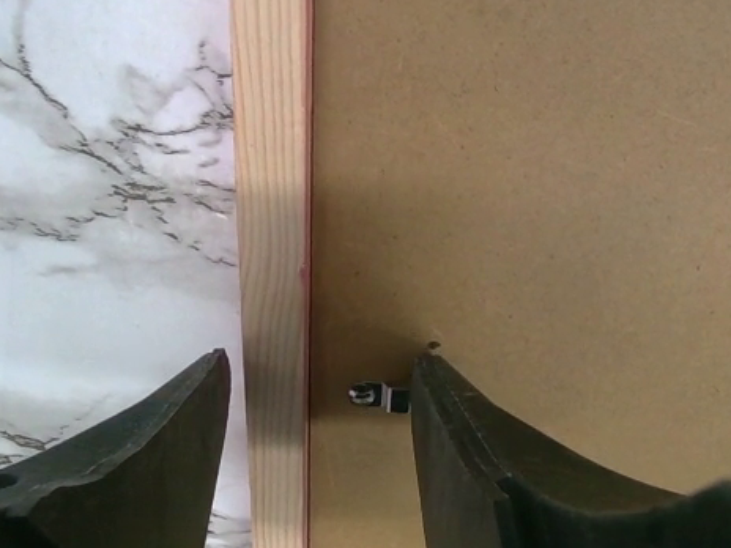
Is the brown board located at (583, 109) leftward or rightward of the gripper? right
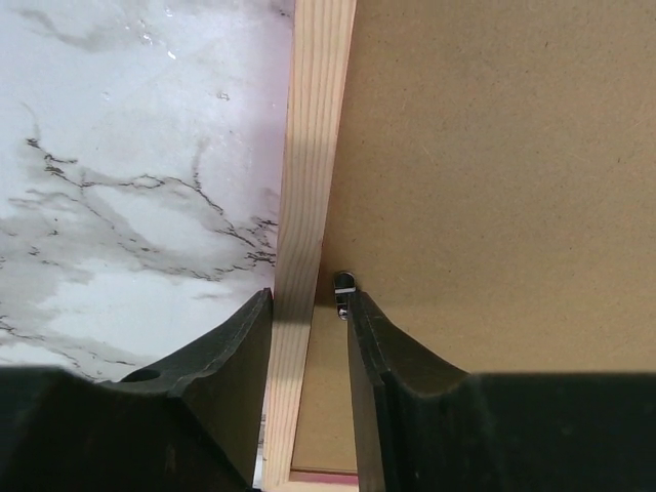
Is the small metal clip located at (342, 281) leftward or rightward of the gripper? right
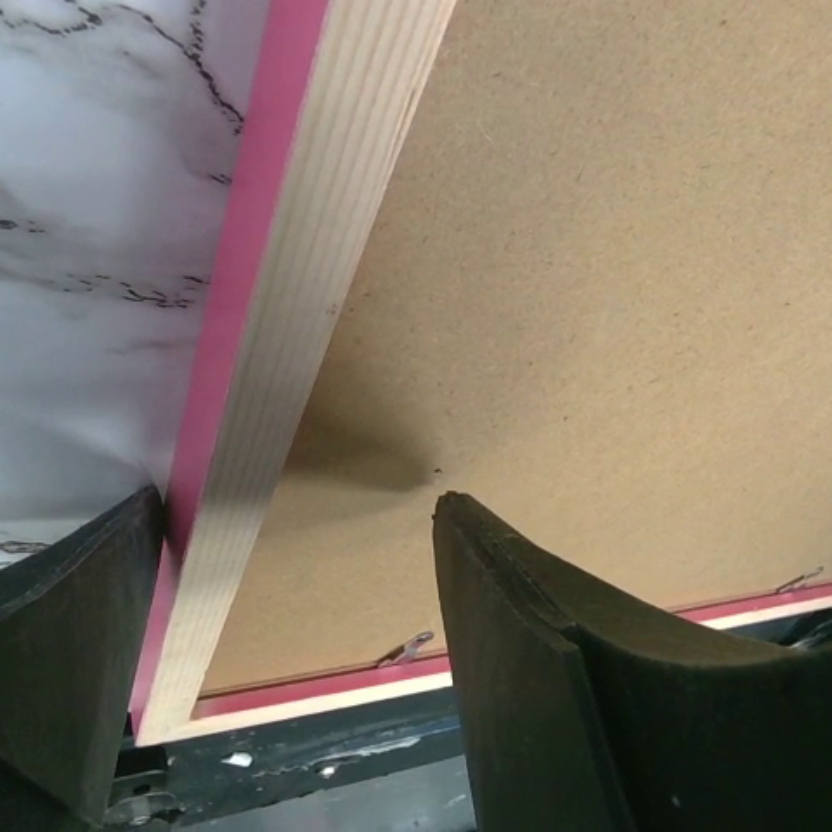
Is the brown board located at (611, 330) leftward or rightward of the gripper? right
